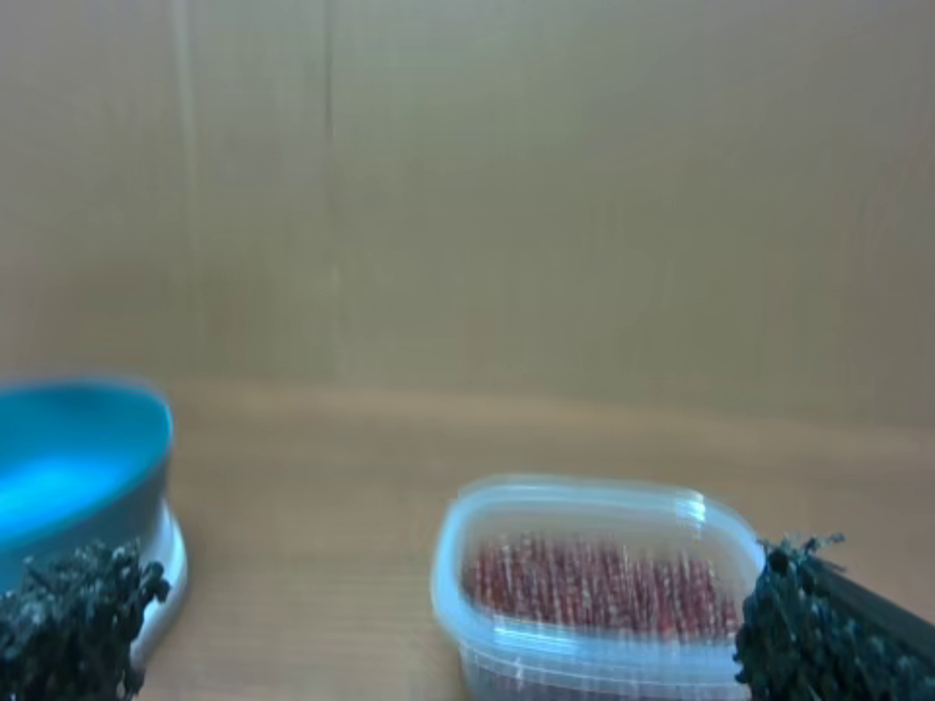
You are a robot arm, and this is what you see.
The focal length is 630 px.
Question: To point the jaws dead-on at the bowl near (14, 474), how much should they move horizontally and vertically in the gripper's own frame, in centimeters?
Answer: 26.9 centimeters to the left, 15.8 centimeters down.

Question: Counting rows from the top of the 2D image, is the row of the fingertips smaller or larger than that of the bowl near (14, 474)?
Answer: Larger.

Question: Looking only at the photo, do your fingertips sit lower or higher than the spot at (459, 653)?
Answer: Higher.

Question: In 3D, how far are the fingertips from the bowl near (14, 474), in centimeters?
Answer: 39.5 centimeters.

